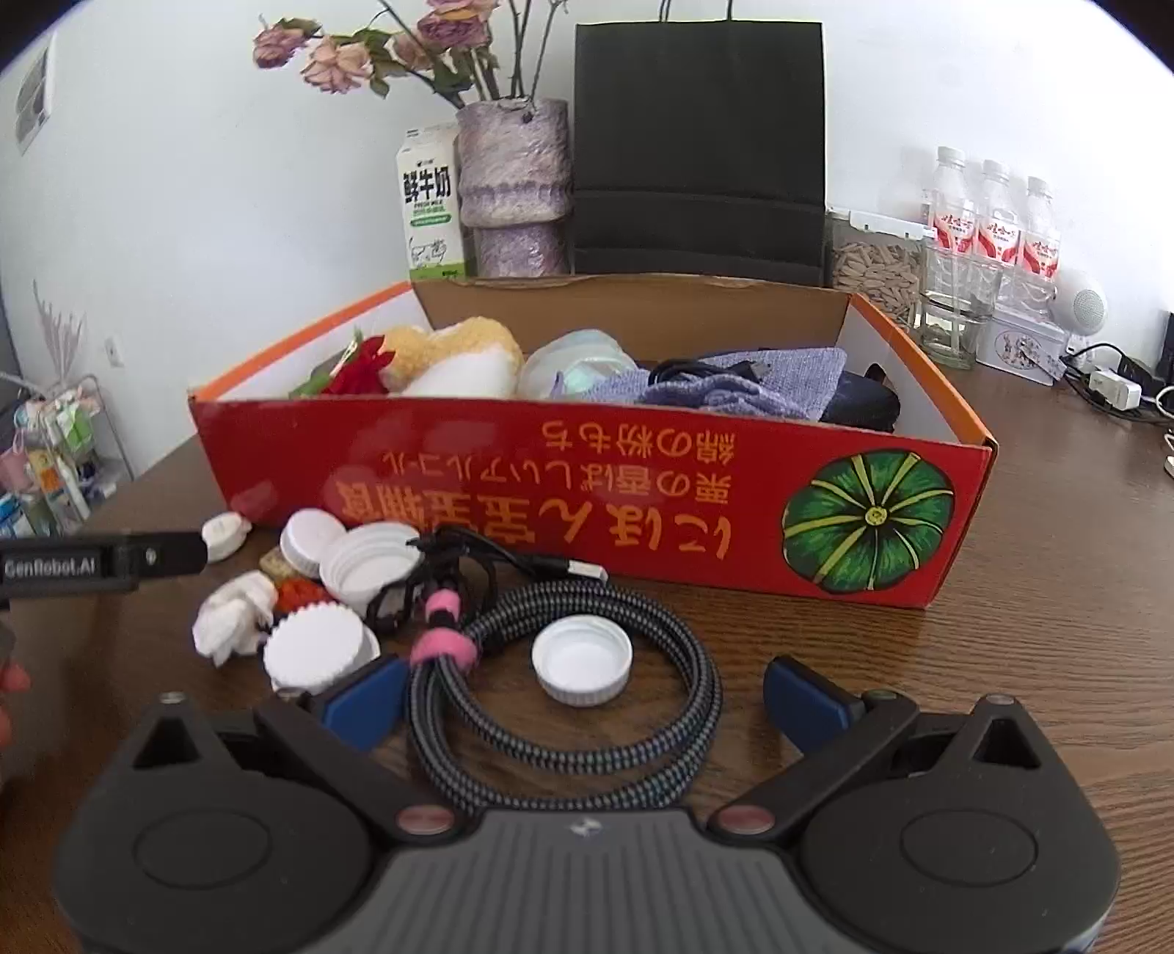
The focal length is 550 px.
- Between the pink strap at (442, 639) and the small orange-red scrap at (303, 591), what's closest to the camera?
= pink strap
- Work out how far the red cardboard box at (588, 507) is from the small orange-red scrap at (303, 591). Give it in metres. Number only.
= 0.109
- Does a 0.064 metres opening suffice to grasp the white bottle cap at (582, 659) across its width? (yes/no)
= yes
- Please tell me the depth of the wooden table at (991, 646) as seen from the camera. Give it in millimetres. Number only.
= 161
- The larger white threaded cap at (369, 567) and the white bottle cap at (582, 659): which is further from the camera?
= larger white threaded cap
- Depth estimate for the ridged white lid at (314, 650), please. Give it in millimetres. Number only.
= 156
